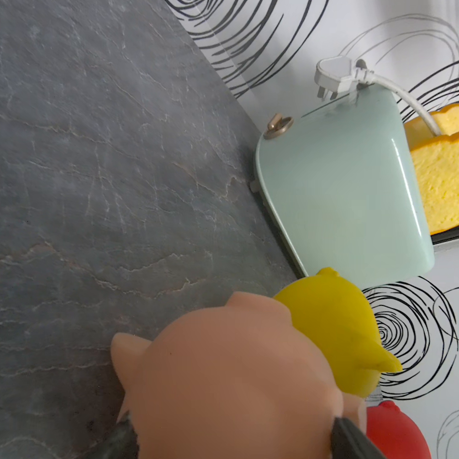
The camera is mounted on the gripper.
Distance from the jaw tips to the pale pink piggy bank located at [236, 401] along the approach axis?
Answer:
0.7 cm
